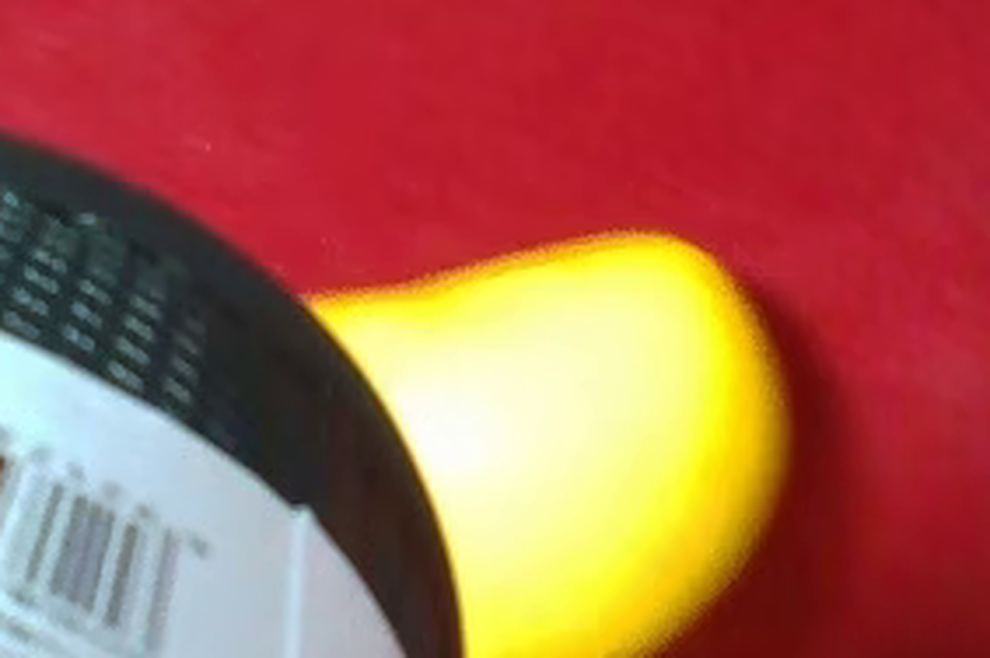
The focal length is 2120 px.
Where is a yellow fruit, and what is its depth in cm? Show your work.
Pixel: (589, 400)
Opposite edges: (516, 256), (664, 641)
Apparent size = √((664 − 516)² + (641 − 256)²) = 412 px
Physical size ≈ 5.6 cm
Depth = focal length × physical size / apparent size = 2120 × 5.6 / 412 = 28.8 cm
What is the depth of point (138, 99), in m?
0.330
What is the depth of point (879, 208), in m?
0.315
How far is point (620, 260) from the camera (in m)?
0.288
